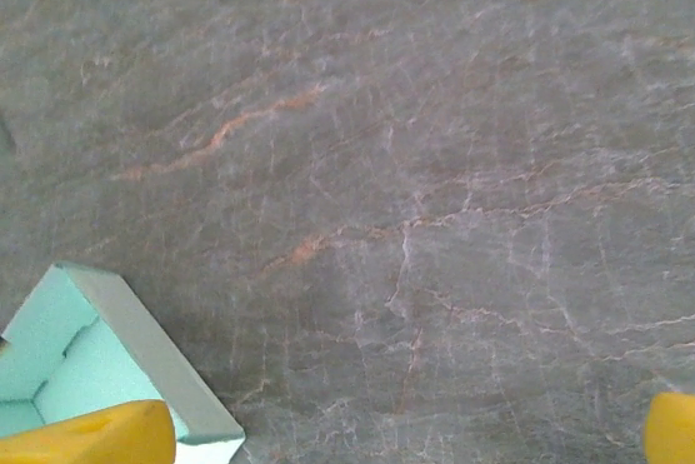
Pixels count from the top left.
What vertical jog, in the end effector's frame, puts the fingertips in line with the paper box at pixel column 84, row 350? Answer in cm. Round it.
13 down
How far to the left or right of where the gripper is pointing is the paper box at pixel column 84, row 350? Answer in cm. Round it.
21 left
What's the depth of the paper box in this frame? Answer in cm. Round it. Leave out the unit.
31
